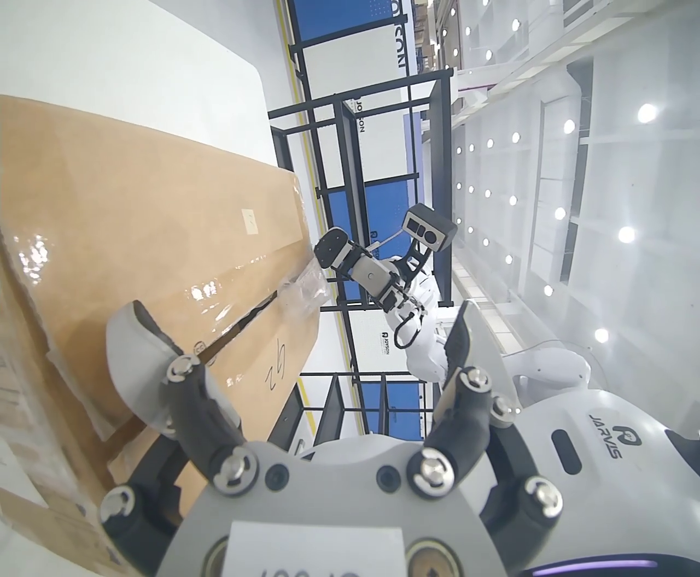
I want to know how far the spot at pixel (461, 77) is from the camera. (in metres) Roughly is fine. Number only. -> 3.8
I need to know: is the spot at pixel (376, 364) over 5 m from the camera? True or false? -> False.
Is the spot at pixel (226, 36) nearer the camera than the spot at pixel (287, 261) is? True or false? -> False.
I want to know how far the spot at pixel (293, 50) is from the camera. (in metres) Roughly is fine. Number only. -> 2.5
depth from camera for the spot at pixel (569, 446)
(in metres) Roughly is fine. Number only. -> 0.3
